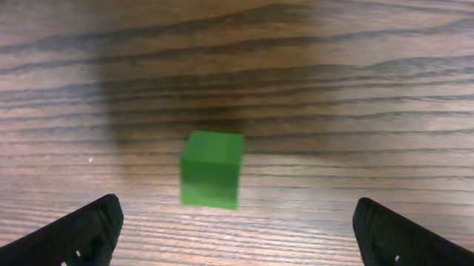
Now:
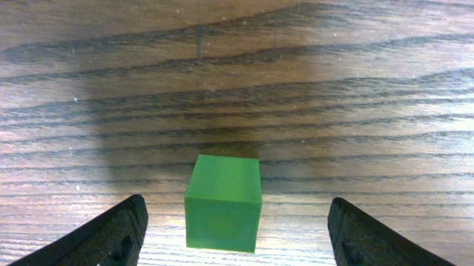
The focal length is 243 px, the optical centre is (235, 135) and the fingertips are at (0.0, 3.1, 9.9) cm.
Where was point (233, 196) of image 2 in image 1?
[218, 160]
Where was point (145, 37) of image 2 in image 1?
[149, 31]
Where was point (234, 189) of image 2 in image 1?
[219, 155]
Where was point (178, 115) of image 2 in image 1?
[175, 96]
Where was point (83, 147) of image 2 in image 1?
[97, 123]
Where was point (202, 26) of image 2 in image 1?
[195, 22]
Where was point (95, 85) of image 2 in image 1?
[108, 70]
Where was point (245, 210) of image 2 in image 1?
[227, 170]
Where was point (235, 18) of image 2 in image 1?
[222, 16]
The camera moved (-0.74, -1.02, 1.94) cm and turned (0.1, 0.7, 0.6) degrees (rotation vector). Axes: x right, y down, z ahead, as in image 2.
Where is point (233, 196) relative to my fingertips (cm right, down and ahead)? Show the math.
Same point in image 1: (218, 160)
Lens distortion: small
With the camera's turn undone = (218, 160) rotated by (-0.1, -0.7, -0.6) degrees = (215, 161)
Parallax in y = 161 − 196 = -35 px
Pixels from centre = 161 − 135 = 26 px
Depth = (focal length × move down − pixels from centre × move ahead) ÷ parallax = (243 × (-1.02) − 26 × 1.94) ÷ (-35) = (-247.86 − 50.44) ÷ (-35) = -298.3 ÷ (-35) = 8.5 cm
Right of the camera = (x − centre x) × depth ÷ focal length = (233 − 235) × 8.5 ÷ 243 = -0.1 cm
Down from the camera = (y − centre y) × depth ÷ focal length = (196 − 135) × 8.5 ÷ 243 = 2.1 cm
From the fingertips = (right, down, depth) − fingertips = (-0.1, 2.1, 8.5) − (0.0, 3.1, 9.9) = (-0.1, -1.0, -1.4) cm
Between the fingers? maybe
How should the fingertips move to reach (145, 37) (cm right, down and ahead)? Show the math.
Same point in image 1: (149, 31)
Lens distortion: small
With the camera's turn undone = (149, 31) rotated by (-0.1, -0.7, -0.6) degrees = (145, 32)
Parallax in y = 32 − 37 = -5 px, too small to triangulate
Depth ≈ 8.3 cm
Right of the camera = (x − centre x) × depth ÷ focal length = (145 − 235) × 8.3 ÷ 243 = -3.1 cm
Down from the camera = (y − centre y) × depth ÷ focal length = (37 − 135) × 8.3 ÷ 243 = -3.3 cm
From the fingertips = (right, down, depth) − fingertips = (-3.1, -3.3, 8.3) − (0.0, 3.1, 9.9) = (-3.1, -6.4, -1.6) cm
Between the fingers? no
